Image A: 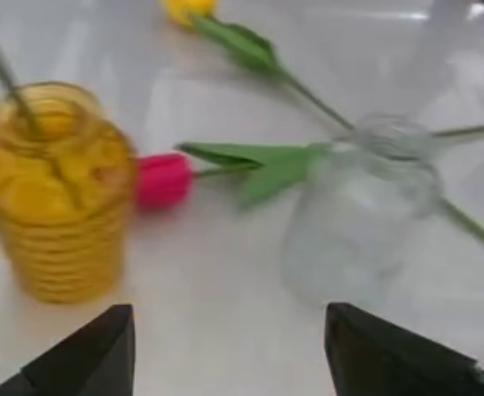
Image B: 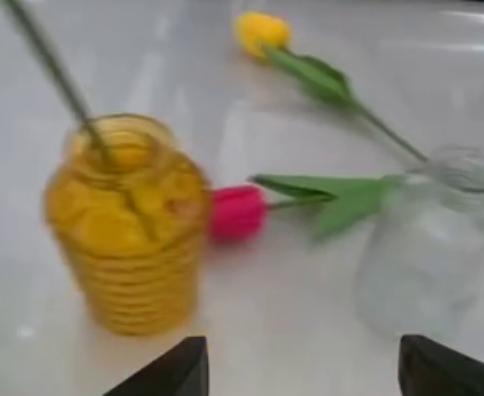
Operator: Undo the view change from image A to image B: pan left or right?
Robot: right
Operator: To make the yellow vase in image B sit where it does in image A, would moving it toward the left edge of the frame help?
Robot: yes
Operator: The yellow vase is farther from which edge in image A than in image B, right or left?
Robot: right
